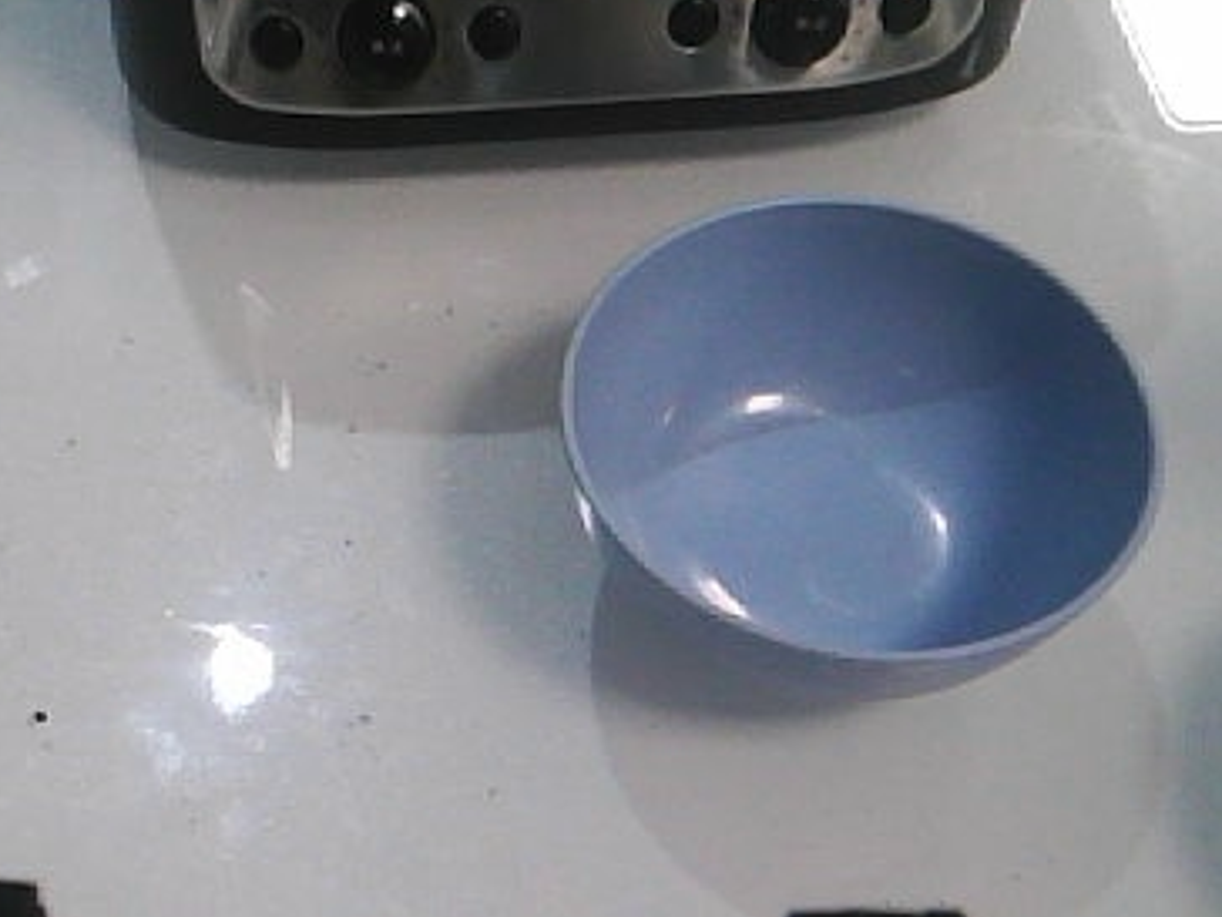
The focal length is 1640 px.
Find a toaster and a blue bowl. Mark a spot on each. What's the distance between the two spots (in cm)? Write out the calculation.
Toaster: pixel (320, 21), depth ≈ 44.8 cm
Blue bowl: pixel (851, 424), depth ≈ 43.1 cm
Difference in the image plane ≈ 17.9 cm
Depth difference = 44.8 - 43.1 = 1.7 cm
Distance = √(difference in the image plane² + depth difference²) = √(17.9² + 1.7²) = 18.0 cm
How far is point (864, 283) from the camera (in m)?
0.42
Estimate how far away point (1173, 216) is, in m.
0.48
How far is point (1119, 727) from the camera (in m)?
0.39
